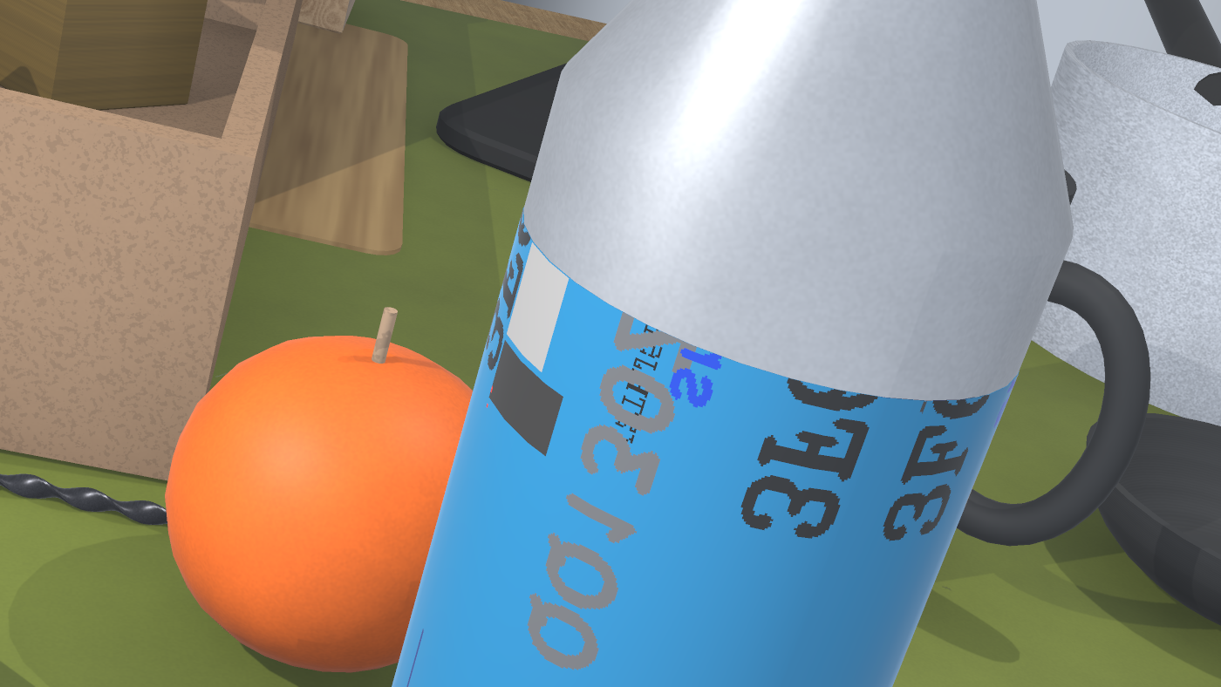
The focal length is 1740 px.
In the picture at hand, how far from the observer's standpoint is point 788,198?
0.197 meters

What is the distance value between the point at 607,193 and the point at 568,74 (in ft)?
0.073

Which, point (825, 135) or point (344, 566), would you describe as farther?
point (344, 566)

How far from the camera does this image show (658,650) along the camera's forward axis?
8.61 inches

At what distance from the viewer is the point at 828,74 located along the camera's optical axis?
199 mm

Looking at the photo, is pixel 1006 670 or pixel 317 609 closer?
pixel 317 609

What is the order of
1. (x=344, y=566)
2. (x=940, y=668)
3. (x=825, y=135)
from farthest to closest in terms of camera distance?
(x=940, y=668), (x=344, y=566), (x=825, y=135)

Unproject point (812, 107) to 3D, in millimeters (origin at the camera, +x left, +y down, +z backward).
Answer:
(-23, -27, -199)

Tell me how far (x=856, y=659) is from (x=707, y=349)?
5.1 centimetres

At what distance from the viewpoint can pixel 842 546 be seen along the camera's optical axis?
21.5 centimetres

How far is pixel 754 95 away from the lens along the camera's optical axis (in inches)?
7.89

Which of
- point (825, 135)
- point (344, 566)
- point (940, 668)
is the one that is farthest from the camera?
point (940, 668)

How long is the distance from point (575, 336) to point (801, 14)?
47 mm

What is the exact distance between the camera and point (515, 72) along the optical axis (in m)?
0.778

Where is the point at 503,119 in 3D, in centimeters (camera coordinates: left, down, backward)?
(4.1, -8.6, -66.6)

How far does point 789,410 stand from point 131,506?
192 millimetres

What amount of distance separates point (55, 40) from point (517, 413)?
1.215ft

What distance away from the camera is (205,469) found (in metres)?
0.303

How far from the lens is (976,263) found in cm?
20.3

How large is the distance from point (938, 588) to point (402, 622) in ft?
0.563

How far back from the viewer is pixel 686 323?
20.5cm

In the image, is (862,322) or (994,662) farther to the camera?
(994,662)

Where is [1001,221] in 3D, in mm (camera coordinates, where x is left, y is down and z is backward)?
(-46, -14, -205)
